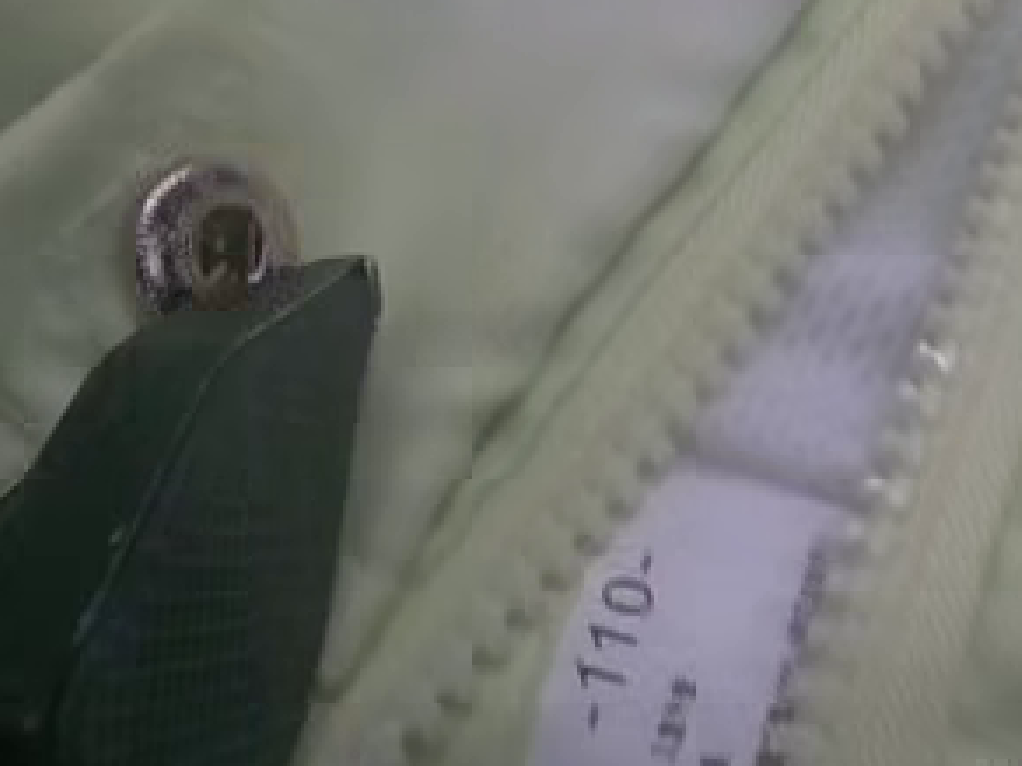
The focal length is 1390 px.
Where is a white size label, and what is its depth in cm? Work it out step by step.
Position in the image: (677, 652)
Opposite edges: (563, 641), (778, 715)
Size in the image = √((778 - 563)² + (715 - 641)²) = 227 px
Real size ≈ 1.5 cm
Depth = focal length × real size / size in the image = 1390 × 1.5 / 227 = 9.2 cm
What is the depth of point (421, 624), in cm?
9.0
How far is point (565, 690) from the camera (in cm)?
8.9
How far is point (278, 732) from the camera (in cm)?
7.7
